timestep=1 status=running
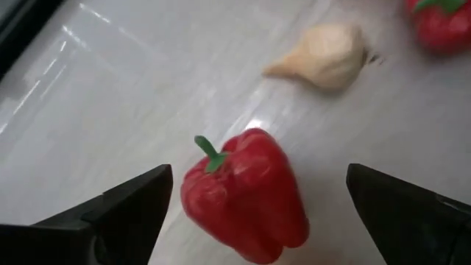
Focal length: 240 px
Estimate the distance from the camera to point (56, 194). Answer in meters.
0.217 m.
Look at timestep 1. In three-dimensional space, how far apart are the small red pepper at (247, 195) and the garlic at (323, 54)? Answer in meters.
0.103 m.
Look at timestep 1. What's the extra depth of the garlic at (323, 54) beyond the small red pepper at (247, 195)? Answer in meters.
0.037 m.
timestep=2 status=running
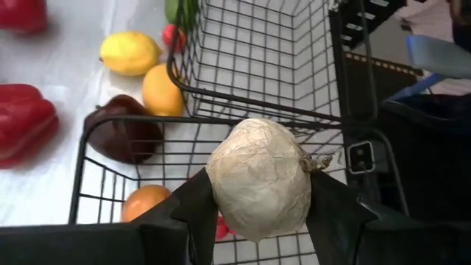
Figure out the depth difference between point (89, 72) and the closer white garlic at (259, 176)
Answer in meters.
0.225 m.
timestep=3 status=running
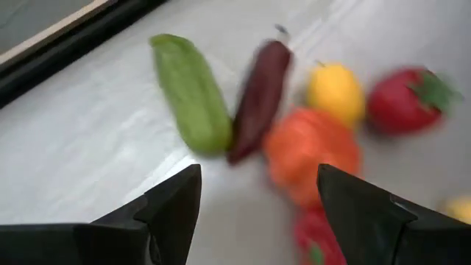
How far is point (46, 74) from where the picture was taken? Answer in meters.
0.224 m.
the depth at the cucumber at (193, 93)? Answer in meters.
0.198 m.
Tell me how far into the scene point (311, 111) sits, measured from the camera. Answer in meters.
0.207 m.
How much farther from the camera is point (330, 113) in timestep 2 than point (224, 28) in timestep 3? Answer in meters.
0.128 m.
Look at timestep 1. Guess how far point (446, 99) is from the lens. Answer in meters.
0.173 m.
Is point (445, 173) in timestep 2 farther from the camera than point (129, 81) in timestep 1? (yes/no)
Yes.
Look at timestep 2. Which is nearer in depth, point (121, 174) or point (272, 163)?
Point (272, 163).
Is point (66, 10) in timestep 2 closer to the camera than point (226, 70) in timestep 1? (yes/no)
No.
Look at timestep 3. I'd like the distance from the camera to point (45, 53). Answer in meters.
0.221 m.
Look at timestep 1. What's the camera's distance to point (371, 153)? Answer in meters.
0.178 m.
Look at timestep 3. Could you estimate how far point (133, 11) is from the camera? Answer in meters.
0.245 m.
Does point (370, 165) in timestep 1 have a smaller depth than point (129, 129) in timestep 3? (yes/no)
Yes.
